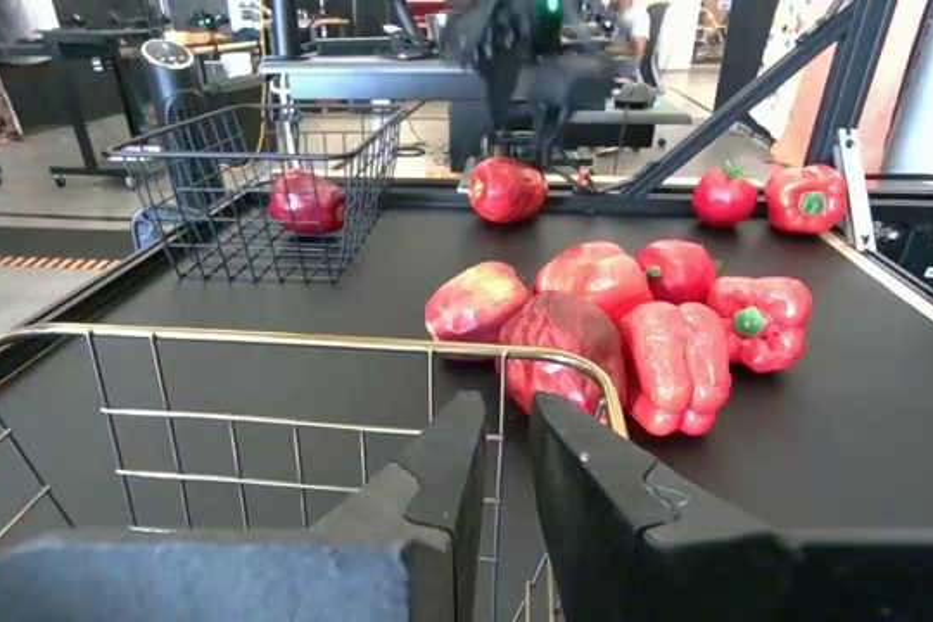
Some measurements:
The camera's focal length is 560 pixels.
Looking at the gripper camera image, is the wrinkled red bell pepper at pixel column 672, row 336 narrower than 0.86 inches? No.
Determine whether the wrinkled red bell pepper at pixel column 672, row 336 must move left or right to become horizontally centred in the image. left
